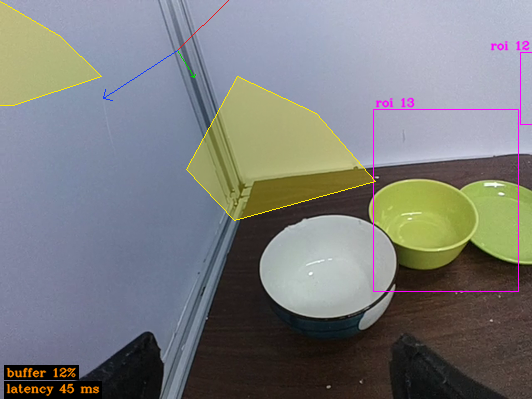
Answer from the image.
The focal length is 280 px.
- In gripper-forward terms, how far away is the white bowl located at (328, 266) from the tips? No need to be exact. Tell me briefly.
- 15 cm ahead.
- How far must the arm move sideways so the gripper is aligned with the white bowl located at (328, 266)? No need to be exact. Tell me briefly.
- That's 5 cm right.
